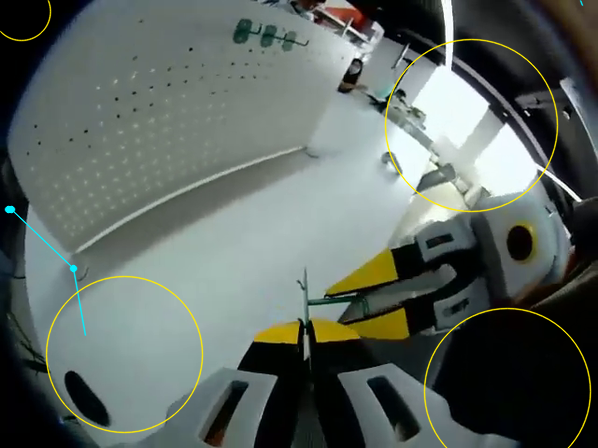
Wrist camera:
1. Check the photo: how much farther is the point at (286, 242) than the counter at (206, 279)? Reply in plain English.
Just about 0.10 m.
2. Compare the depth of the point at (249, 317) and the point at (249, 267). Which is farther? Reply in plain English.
That's the point at (249, 267).
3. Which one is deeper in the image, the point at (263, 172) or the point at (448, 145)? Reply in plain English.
The point at (448, 145) lies farther out.
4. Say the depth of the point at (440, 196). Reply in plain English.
Depth: 3.37 m.
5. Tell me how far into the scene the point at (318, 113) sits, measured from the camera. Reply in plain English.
Its depth is about 0.51 m.
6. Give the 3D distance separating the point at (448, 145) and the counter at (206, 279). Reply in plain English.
roughly 5.61 m
